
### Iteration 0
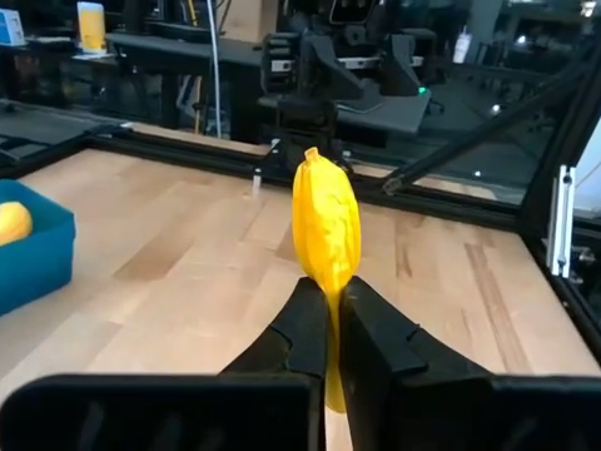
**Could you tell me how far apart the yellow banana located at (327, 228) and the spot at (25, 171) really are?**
around 24.0 inches


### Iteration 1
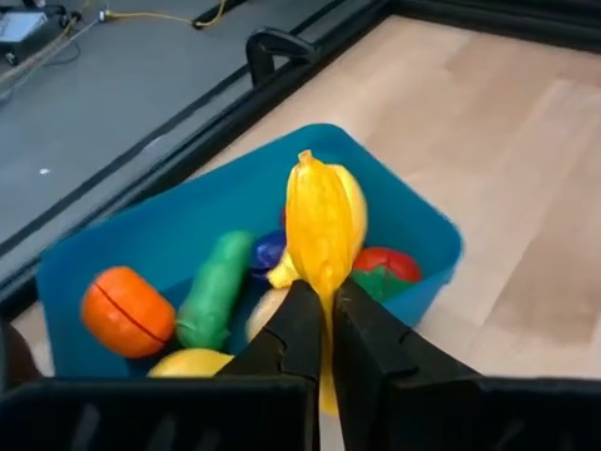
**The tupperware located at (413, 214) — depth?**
around 8.0 inches


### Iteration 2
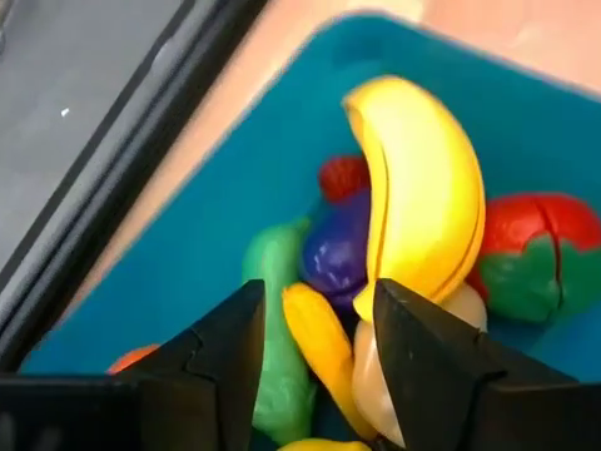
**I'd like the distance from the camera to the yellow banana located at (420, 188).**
around 4.8 inches

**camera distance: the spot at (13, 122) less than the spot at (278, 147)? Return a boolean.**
false

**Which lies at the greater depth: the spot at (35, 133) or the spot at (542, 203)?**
the spot at (35, 133)


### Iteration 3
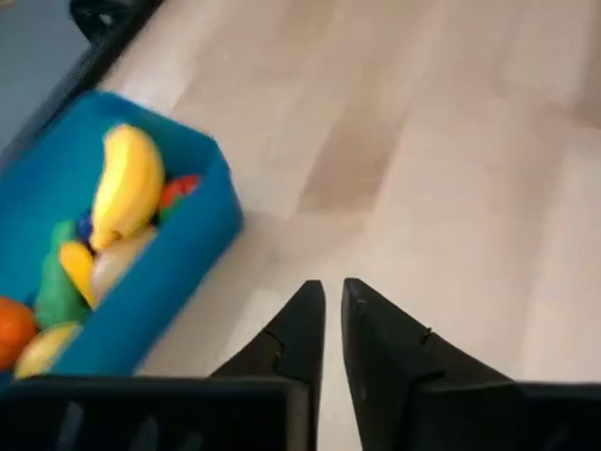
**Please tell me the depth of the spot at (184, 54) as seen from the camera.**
around 14.4 inches

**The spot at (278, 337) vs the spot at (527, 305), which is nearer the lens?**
the spot at (278, 337)

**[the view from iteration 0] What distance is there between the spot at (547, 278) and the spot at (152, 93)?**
around 139.8 inches

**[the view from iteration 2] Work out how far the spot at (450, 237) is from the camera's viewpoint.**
around 4.7 inches


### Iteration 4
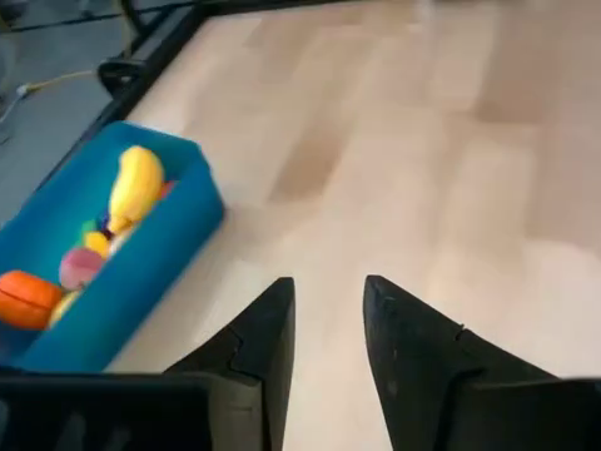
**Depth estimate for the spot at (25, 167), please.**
around 88.9 inches

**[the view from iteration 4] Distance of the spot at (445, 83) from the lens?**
around 14.0 inches


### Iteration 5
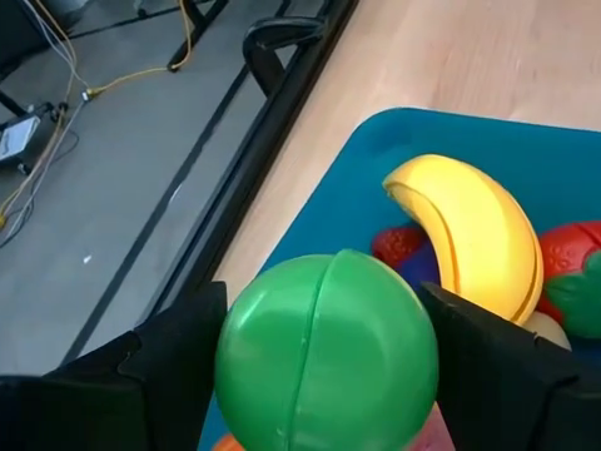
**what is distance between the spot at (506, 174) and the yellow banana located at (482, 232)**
around 1.4 inches

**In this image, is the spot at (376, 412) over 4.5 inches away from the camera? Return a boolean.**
false

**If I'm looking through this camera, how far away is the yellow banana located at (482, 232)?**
around 5.6 inches

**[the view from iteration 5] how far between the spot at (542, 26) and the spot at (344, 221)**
around 7.8 inches

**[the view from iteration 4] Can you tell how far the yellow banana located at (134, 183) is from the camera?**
around 12.0 inches

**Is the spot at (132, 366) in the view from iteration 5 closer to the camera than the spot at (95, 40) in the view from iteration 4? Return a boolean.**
true

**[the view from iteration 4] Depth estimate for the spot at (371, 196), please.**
around 12.0 inches

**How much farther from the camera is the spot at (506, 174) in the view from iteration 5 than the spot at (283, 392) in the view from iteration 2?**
1.1 inches

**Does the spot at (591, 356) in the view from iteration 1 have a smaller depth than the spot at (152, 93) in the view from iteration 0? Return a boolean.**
true

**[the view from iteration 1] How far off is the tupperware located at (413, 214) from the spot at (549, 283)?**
around 4.0 inches

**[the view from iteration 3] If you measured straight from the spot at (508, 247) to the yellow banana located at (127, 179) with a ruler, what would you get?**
around 8.4 inches

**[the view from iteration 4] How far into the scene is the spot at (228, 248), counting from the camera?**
around 12.3 inches

